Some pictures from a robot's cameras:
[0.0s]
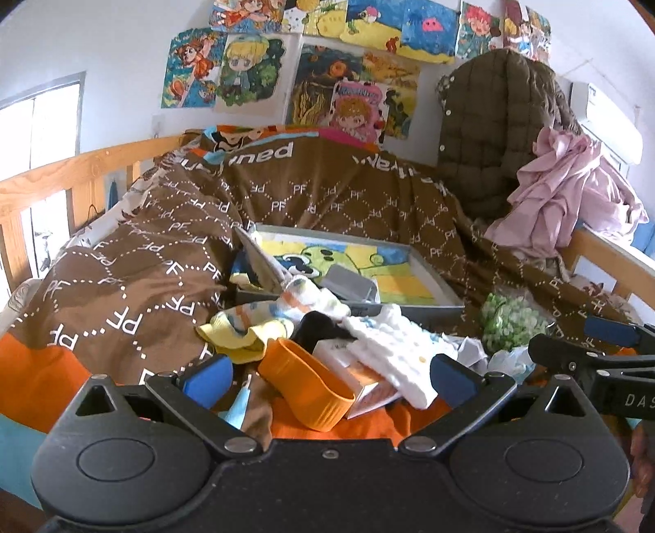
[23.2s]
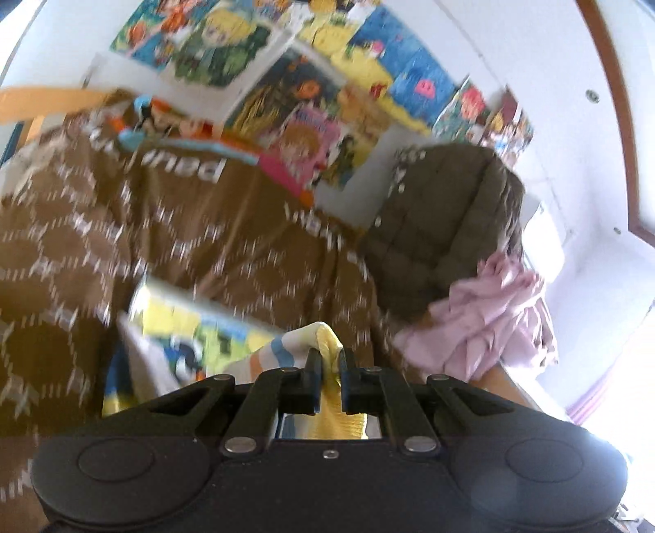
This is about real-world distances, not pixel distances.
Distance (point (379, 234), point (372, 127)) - 460 millimetres
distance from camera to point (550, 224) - 1541 millimetres
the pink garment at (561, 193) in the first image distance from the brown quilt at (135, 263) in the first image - 882 millimetres
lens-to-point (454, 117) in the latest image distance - 1162 millimetres
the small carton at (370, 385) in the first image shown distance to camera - 270 millimetres
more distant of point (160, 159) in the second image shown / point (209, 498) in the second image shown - point (160, 159) in the second image shown
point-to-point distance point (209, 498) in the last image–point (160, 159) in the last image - 667 millimetres
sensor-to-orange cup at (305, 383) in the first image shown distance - 266 millimetres
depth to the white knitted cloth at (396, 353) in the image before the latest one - 290 millimetres
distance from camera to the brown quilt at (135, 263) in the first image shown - 317 millimetres
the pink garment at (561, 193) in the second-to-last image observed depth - 586 millimetres
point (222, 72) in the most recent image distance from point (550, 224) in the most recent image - 1919 millimetres
